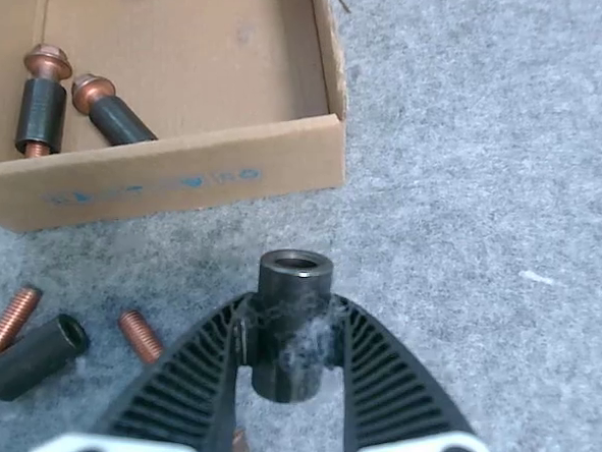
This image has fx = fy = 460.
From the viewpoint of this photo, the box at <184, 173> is 6.9in away.
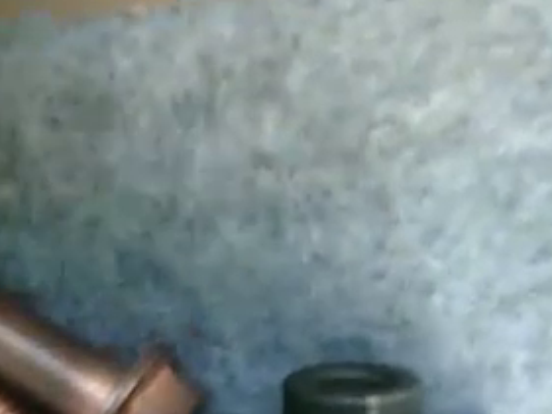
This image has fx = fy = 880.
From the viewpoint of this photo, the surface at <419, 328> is 4.7in away.
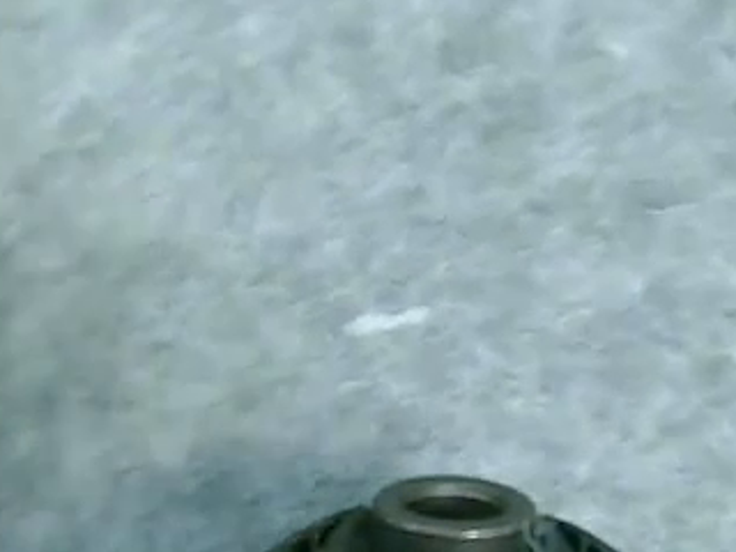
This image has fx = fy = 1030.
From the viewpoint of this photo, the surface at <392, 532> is 4.3in away.
